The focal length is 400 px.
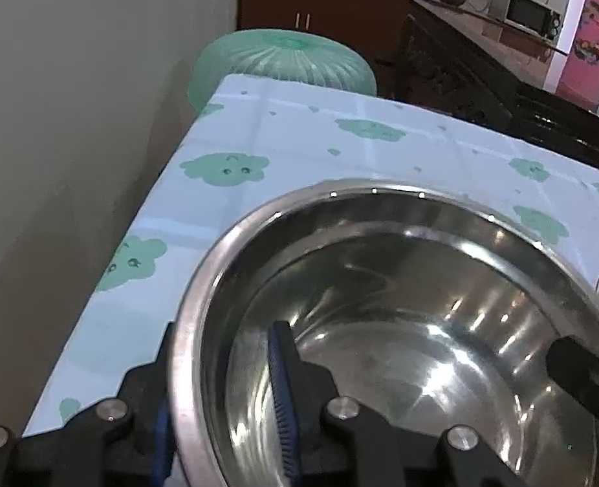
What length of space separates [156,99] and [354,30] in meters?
1.722

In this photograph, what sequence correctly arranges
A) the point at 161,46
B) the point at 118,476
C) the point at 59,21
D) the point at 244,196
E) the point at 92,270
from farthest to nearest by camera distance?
the point at 161,46, the point at 92,270, the point at 59,21, the point at 244,196, the point at 118,476

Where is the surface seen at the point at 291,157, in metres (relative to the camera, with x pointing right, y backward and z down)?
(-0.006, -0.319, -0.070)

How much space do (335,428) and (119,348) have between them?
0.461 ft

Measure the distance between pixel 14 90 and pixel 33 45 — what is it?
0.076 metres

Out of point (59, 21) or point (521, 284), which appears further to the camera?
point (59, 21)

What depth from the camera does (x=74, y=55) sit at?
20.29 inches

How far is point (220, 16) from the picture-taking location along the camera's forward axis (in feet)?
5.374

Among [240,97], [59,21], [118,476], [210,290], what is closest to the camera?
[118,476]

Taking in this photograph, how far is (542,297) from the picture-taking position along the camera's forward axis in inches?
6.55

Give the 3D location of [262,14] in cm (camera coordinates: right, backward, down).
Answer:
(-17.4, -213.8, -140.3)

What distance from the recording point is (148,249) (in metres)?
0.226

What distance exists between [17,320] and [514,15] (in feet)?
9.748

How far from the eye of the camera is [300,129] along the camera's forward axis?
356 millimetres

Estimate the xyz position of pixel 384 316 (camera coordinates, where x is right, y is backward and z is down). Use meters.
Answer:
(0.042, -0.190, 0.035)

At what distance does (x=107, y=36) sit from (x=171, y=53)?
0.451 metres

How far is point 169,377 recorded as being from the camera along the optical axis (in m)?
0.088

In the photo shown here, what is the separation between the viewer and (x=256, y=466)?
0.391ft

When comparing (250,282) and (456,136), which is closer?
(250,282)

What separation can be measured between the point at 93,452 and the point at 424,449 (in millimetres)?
68

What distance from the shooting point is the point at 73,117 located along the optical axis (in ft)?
1.834

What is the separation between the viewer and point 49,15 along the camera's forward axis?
0.414 m

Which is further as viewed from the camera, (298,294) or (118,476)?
(298,294)
